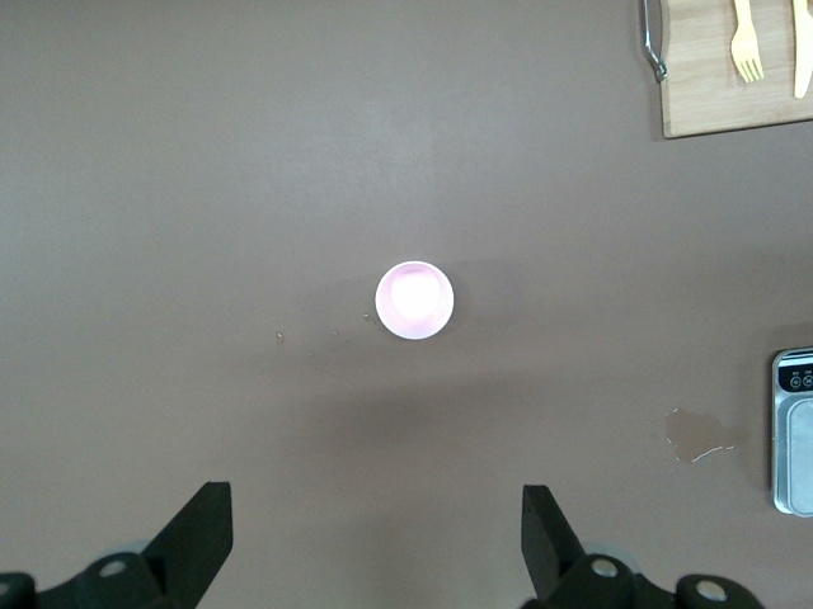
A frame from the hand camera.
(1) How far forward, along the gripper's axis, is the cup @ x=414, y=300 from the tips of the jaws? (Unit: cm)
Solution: 38.7cm forward.
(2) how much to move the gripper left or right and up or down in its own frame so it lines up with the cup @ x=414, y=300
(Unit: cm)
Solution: You'd move 1.4cm right and 3.9cm up.
